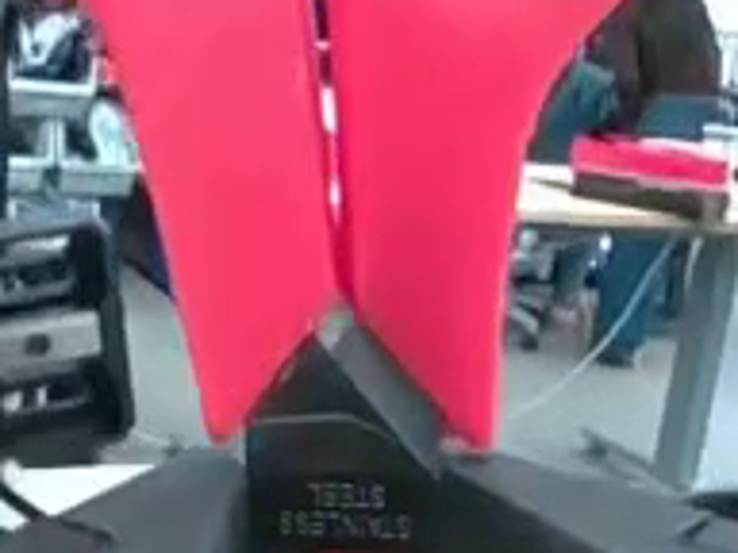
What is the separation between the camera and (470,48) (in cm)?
9.0

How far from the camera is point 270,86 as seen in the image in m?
0.09

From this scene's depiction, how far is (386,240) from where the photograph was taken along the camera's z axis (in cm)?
9.4

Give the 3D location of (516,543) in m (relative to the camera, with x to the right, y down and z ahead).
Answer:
(0.009, 0.017, 0.080)

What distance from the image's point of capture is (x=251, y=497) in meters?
0.10

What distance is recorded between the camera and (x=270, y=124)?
92 millimetres

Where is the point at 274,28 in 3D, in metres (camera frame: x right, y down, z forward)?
(-0.007, -0.018, 0.090)

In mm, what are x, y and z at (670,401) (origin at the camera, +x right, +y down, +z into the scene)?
(708, 300, 3093)

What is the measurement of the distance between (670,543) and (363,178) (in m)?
0.04

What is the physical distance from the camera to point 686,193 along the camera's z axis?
8.687 feet

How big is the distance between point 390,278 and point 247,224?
11mm

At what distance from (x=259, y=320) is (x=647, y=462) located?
332.5cm

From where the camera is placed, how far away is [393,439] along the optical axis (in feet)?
0.31

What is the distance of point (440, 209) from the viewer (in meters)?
0.09

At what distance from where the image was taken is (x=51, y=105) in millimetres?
1999

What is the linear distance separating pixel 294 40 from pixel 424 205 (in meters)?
0.01
